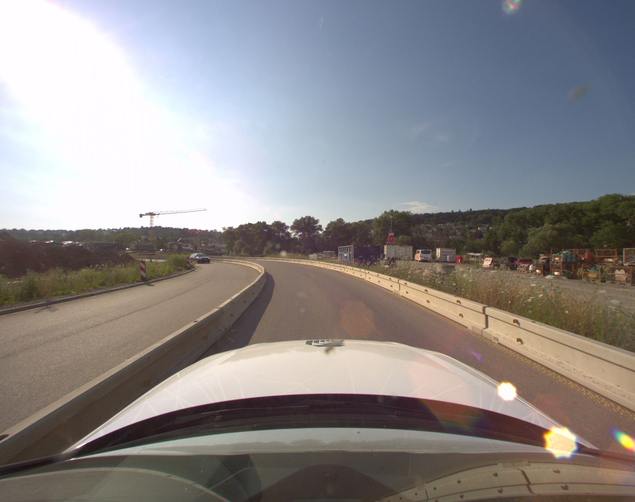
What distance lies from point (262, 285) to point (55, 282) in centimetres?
706

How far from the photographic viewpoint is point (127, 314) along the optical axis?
257 inches

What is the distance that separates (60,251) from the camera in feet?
68.5

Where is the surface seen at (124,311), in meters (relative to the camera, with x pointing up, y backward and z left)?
(-1.76, -6.88, 5.71)

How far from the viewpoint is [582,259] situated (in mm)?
15720

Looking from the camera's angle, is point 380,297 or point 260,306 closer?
point 260,306

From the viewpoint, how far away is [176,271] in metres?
21.8

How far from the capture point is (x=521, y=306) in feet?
13.3

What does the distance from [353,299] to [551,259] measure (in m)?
17.7

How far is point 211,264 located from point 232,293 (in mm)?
27411

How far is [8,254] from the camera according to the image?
16541 millimetres

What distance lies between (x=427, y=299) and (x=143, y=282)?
14984mm

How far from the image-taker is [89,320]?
590cm

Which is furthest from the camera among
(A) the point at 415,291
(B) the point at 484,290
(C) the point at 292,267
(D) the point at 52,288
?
(C) the point at 292,267

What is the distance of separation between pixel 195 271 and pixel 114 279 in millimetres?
9816

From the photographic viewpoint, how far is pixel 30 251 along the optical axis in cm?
1814

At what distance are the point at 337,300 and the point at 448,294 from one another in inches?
119

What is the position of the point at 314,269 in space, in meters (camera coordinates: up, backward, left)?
(-1.63, -19.62, 0.63)

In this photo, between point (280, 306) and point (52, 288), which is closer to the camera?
point (280, 306)

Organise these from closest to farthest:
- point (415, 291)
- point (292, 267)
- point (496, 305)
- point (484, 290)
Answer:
point (496, 305) < point (484, 290) < point (415, 291) < point (292, 267)

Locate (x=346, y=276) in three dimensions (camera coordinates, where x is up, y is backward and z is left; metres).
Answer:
(-1.55, -14.03, -1.44)

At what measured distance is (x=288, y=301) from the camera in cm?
728

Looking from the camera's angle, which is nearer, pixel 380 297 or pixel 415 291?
pixel 415 291
